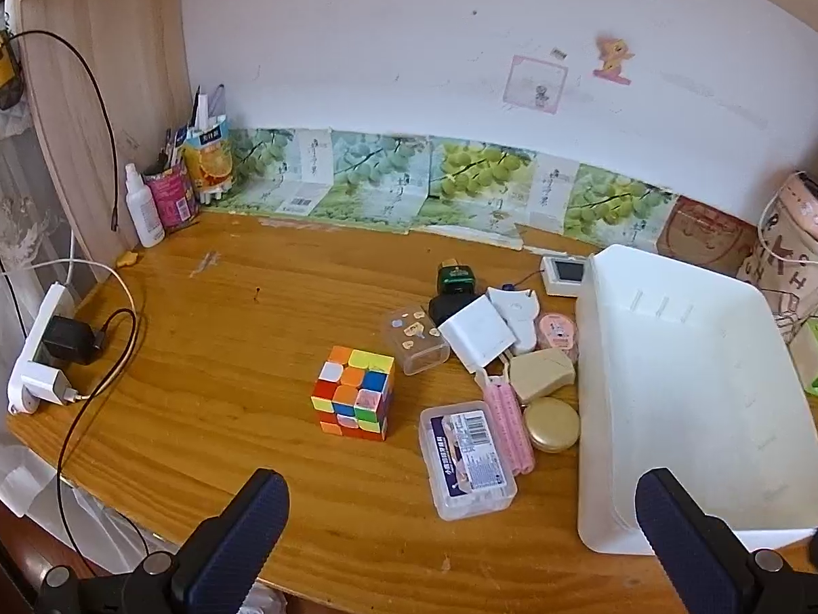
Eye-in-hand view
Prompt: What is the Euclidean distance between the scrambled puzzle cube at (353, 387) and the white plastic bin at (688, 381)?
Response: 366 millimetres

Prompt: check: width of the scrambled puzzle cube < 100 millimetres? (yes/no)
Response: Yes

